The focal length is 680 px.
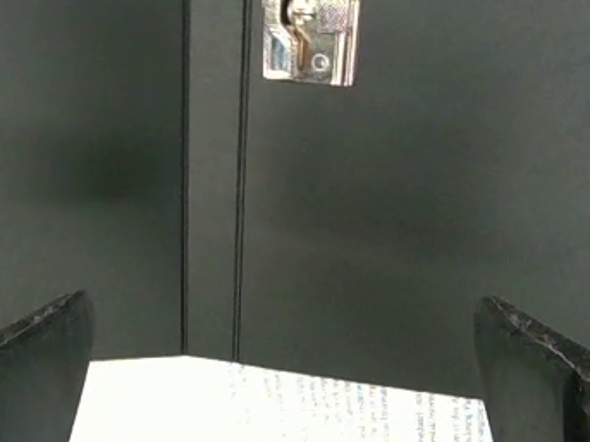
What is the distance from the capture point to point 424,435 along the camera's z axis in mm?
246

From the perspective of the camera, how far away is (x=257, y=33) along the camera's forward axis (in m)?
0.209

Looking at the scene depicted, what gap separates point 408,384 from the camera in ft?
0.787

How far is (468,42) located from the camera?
0.661ft

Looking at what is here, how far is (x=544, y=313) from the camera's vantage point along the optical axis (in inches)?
8.83

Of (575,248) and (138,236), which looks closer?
(575,248)

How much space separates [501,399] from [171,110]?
0.143m

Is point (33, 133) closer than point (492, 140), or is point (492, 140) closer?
point (492, 140)

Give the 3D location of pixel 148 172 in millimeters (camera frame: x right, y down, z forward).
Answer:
(-50, -16, 230)

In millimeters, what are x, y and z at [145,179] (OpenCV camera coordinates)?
(-51, -14, 231)

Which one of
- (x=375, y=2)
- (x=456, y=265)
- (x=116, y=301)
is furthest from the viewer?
(x=116, y=301)

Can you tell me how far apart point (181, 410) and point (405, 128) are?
0.447 ft

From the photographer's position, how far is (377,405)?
0.804 ft

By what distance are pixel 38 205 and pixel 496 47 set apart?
0.538ft

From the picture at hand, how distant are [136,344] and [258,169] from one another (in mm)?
85

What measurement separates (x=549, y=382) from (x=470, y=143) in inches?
4.76

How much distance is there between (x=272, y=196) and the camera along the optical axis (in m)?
0.224

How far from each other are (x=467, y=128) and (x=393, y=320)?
0.071m

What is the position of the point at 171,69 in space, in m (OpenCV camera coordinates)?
(-0.040, -0.049, 0.218)

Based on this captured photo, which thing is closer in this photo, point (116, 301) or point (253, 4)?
point (253, 4)

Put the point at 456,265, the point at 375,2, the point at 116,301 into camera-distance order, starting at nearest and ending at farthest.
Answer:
the point at 375,2, the point at 456,265, the point at 116,301

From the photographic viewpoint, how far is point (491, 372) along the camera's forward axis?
0.445ft

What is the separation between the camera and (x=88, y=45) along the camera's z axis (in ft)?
0.723
